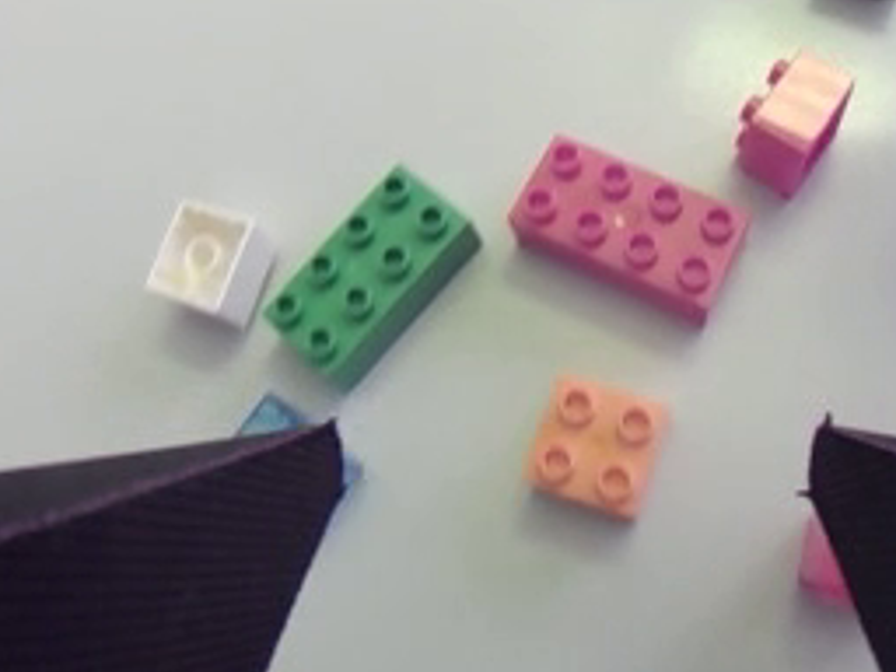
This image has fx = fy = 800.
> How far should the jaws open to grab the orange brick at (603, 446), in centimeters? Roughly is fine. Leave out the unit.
3
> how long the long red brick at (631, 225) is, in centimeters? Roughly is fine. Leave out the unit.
6
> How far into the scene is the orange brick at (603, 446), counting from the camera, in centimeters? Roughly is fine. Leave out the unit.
20
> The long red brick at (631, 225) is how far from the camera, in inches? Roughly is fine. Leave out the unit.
9
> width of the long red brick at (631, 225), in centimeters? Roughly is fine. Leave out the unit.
3
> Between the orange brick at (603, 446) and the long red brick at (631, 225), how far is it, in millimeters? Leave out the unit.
62
